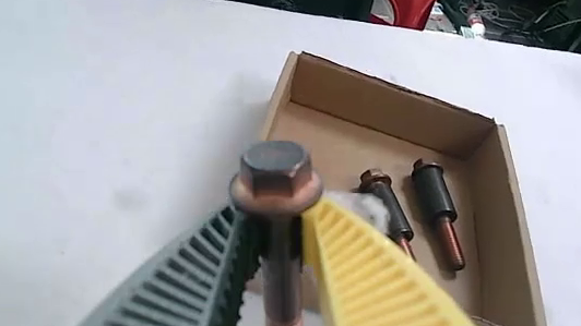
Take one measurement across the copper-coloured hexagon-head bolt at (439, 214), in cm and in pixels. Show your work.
Actual size ~ 7.2 cm
Edge pixels: (422, 159), (457, 269)
Size in the image = sqrt((457 - 422)**2 + (269 - 159)**2) = 115 px
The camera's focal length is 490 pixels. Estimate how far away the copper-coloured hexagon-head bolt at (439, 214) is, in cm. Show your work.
Distance from the camera = focal length * actual size / size in the image = 490 * 7.2 / 115 = 30.7 cm
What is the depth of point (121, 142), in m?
0.297
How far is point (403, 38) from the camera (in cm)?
46.0
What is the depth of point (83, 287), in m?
0.228
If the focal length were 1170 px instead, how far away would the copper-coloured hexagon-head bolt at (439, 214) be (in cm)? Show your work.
Distance from the camera = focal length * actual size / size in the image = 1170 * 7.2 / 115 = 73.3 cm
